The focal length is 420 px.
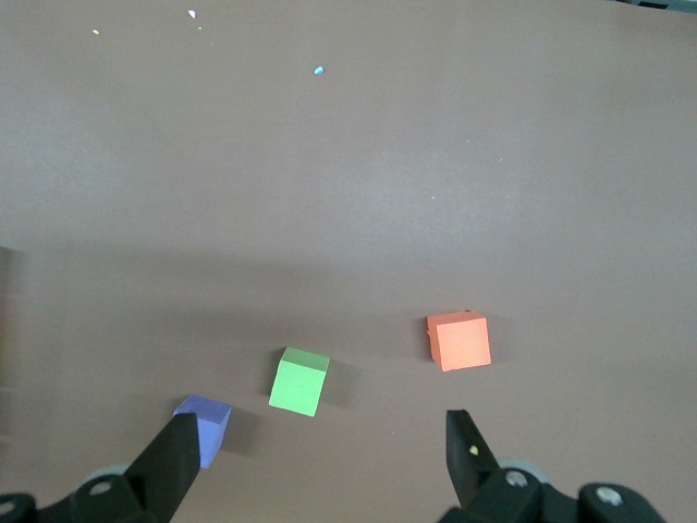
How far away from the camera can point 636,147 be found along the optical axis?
551 mm

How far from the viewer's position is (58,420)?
0.578m

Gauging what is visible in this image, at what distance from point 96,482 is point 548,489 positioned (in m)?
0.112

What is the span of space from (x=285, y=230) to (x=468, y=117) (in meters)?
0.281

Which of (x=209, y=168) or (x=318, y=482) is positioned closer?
(x=209, y=168)

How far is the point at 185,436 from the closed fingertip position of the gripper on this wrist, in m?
0.051

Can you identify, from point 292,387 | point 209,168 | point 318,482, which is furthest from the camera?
point 318,482

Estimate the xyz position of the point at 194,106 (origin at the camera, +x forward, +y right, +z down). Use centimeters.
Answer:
(54.3, -20.3, -20.3)

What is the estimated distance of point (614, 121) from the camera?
54.7 cm

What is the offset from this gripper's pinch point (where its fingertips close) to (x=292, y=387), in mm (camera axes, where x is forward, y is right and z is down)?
(352, -61, 92)

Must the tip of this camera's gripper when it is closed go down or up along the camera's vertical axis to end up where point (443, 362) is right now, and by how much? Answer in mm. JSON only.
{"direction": "down", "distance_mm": 61}

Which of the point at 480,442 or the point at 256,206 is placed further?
the point at 256,206

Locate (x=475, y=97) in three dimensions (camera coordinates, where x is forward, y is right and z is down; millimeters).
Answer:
(544, 161, -215)

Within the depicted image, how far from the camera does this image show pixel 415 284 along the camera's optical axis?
0.565 metres

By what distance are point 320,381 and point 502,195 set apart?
336 millimetres

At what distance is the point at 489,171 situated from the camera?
1.813ft

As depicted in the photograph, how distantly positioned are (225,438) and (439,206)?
0.431m

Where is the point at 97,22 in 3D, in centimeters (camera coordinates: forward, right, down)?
(53.2, -32.3, -30.7)

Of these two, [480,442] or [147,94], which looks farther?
[147,94]

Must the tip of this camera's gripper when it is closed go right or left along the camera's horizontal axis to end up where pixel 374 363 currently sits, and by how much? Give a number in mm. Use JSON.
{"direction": "right", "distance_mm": 42}

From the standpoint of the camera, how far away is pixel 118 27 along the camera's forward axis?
1.748 ft

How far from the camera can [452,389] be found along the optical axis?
0.578 meters

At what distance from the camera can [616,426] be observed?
1.919 feet

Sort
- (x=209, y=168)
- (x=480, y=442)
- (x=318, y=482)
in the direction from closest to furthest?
(x=480, y=442) < (x=209, y=168) < (x=318, y=482)

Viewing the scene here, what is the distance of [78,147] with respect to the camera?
54.5 cm

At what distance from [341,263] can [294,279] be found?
6.6 cm

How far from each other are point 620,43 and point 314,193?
44.1 centimetres
